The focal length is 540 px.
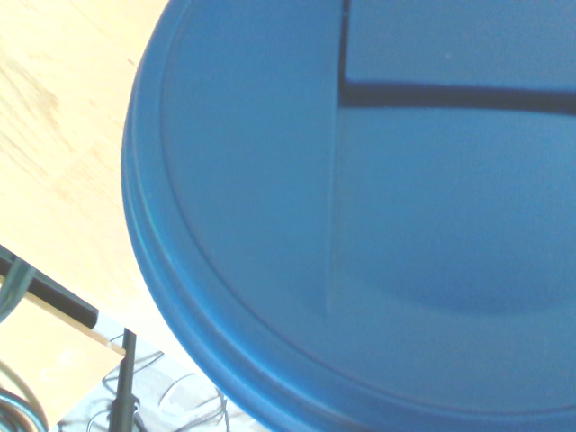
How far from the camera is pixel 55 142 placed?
0.343m

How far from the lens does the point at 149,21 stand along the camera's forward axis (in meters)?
0.319

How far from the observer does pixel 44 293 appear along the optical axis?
56.8 centimetres

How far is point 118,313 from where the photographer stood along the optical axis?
1.369 feet

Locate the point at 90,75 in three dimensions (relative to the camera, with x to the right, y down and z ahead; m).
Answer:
(-0.118, -0.081, 0.327)

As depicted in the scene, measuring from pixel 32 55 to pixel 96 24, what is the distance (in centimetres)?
4.1

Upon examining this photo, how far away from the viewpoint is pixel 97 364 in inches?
23.80

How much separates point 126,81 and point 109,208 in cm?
9.0

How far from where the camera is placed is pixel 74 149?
34.8 centimetres

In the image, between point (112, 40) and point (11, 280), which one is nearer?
point (112, 40)

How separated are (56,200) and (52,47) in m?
0.100

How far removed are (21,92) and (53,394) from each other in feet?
1.360

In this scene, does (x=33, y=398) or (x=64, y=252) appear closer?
(x=64, y=252)

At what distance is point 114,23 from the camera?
317 mm

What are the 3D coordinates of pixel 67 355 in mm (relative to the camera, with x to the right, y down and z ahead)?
(-239, 156, 591)

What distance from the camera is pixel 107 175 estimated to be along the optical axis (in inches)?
14.17

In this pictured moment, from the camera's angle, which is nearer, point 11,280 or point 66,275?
point 66,275

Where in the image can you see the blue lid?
[359, 206]
